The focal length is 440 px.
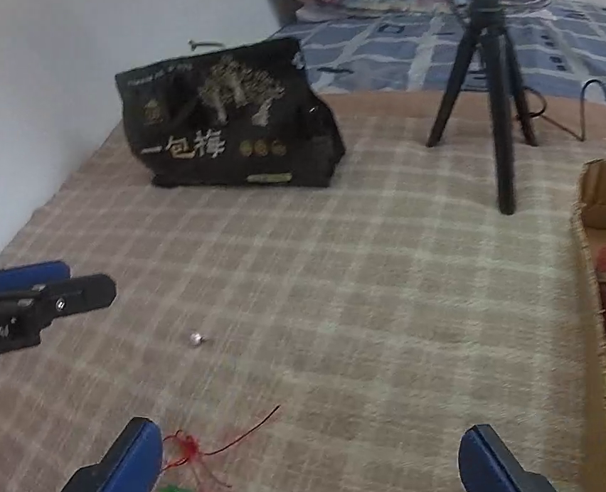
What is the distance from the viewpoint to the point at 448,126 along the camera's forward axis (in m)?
0.472

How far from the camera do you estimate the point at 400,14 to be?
40.27 inches

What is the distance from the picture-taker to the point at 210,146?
449 mm

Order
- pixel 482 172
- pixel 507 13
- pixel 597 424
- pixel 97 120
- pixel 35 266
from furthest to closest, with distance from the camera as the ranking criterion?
1. pixel 507 13
2. pixel 97 120
3. pixel 482 172
4. pixel 35 266
5. pixel 597 424

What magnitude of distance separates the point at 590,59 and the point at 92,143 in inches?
35.62

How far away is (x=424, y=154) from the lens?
0.437 metres

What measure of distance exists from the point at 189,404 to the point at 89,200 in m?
0.375

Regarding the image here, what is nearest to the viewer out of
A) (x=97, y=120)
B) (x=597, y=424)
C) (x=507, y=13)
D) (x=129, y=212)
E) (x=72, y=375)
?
(x=597, y=424)

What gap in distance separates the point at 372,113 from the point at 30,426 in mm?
501

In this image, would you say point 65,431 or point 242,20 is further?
point 242,20

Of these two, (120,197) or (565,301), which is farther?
(120,197)

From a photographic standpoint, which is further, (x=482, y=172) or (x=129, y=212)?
(x=129, y=212)

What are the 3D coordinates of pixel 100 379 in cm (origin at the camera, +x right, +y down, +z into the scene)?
(-15.7, 9.9, 30.1)

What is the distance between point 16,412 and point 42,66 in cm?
49.9

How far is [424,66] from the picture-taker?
2.256ft

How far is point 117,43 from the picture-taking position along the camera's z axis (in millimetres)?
659

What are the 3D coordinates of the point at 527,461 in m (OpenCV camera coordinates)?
(0.121, 0.111, 0.191)

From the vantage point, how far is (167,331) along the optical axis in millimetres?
323

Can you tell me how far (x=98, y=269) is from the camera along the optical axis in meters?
0.409

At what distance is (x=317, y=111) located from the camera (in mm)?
396

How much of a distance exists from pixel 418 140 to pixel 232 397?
13.27 inches

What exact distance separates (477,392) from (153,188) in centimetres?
42.3

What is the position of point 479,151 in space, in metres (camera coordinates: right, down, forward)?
(0.182, -0.103, 0.425)
